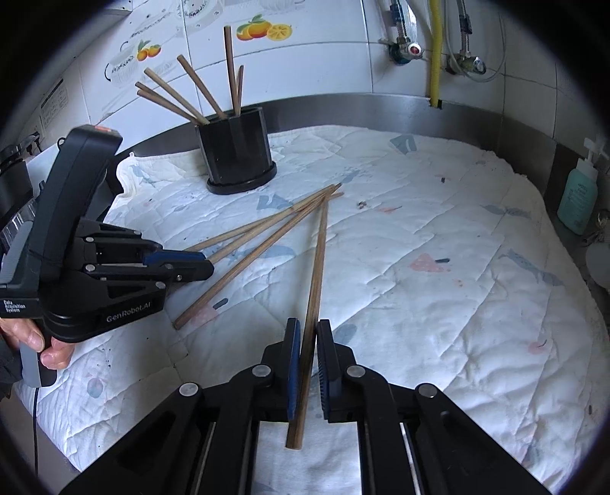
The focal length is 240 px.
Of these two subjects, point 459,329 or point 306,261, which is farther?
point 306,261

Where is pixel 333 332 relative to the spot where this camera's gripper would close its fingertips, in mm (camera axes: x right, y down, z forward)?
(16, 7, 13)

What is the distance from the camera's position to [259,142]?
293 mm

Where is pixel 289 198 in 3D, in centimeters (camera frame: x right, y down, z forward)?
(-2.1, -7.9, 28.0)

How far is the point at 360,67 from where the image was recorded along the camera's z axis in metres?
0.305

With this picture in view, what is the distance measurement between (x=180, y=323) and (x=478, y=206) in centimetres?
34.0

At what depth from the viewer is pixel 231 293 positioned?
6.97 inches

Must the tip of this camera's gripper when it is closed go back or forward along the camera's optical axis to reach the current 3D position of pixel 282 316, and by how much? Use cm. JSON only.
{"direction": "forward", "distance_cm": 2.7}

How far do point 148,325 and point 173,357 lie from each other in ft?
0.152

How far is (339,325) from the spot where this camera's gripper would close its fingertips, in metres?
0.026

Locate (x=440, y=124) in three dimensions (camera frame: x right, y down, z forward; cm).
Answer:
(26.1, -26.9, 33.9)

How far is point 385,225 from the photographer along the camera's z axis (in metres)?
0.217

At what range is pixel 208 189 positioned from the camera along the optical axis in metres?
0.343

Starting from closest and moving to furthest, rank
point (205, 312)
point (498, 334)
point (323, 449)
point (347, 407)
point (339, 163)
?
point (347, 407)
point (323, 449)
point (498, 334)
point (205, 312)
point (339, 163)

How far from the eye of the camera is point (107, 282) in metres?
0.096

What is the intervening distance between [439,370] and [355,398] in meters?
0.076

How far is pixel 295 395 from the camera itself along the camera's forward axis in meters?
0.075

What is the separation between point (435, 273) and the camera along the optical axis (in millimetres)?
163

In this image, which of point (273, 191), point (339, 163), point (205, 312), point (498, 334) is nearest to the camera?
point (498, 334)

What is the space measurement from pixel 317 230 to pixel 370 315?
10.5 cm

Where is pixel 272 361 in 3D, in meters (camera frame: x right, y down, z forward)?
(-0.014, 0.040, 0.089)

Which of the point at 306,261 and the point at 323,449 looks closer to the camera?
the point at 323,449

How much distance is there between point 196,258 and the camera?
0.186 metres

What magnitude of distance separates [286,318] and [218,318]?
0.051m

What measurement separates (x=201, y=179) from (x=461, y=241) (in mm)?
421

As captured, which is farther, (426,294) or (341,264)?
(341,264)

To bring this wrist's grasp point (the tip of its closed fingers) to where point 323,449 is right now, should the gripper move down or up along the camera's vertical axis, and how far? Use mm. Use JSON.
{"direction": "down", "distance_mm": 58}
